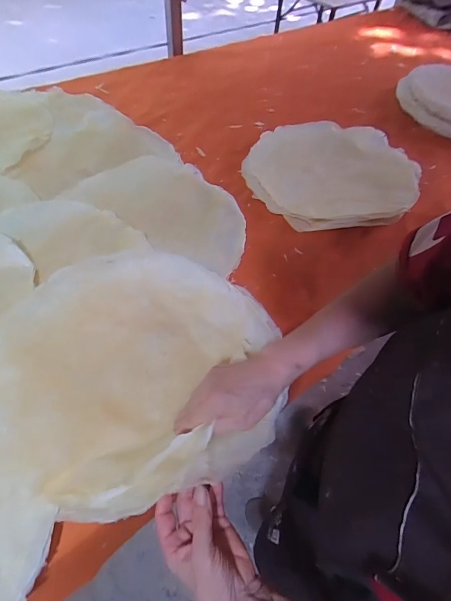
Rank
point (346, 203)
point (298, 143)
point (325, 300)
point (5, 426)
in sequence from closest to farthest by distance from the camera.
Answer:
point (5, 426) → point (325, 300) → point (346, 203) → point (298, 143)

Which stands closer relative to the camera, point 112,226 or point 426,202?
point 112,226

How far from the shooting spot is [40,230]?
1.985 feet

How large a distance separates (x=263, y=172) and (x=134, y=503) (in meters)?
0.656

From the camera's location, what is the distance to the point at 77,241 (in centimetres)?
60.3

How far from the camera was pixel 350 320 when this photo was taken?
1.300 feet

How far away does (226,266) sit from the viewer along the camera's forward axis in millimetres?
601

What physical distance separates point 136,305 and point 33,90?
0.799m

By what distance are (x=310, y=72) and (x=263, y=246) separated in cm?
77.8

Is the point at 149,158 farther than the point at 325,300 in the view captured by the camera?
Yes

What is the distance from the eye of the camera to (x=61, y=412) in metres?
0.420

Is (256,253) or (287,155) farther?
(287,155)

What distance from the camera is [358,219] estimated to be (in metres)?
0.665

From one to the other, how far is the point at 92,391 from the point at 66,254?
263 millimetres

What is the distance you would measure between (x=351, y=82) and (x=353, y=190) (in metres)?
0.556

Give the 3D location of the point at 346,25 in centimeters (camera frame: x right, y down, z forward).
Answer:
(47.1, -107.0, 132.6)

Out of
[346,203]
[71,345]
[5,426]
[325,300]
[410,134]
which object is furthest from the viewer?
[410,134]

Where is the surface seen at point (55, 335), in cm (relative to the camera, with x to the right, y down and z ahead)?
(-23.5, 4.9, 47.1)

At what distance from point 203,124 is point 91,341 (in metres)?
0.652

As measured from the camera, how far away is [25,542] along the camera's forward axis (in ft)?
1.142

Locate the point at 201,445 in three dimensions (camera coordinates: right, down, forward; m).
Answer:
(-0.025, 0.151, 0.356)

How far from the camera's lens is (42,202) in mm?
647

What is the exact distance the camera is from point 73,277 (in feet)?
1.695
